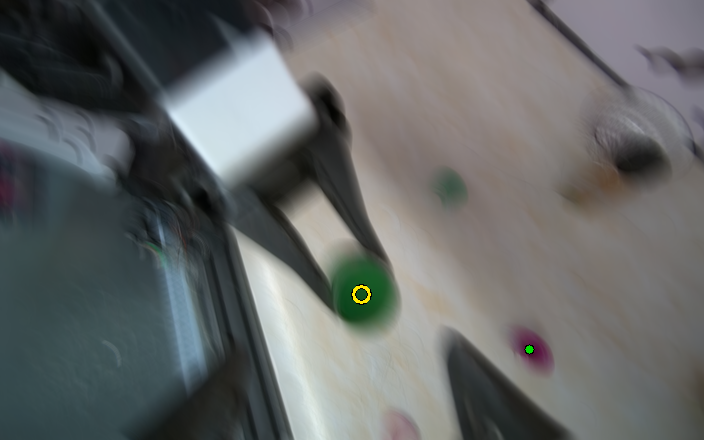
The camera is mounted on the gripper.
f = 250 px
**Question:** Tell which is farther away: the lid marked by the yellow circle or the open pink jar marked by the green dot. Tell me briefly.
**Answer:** The open pink jar is the more distant one.

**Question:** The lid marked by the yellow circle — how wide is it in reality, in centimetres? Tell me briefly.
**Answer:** About 3.2 centimetres across.

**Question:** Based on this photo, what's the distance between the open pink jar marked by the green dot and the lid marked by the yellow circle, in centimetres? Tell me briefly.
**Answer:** Roughly 32.0 centimetres in a straight line.

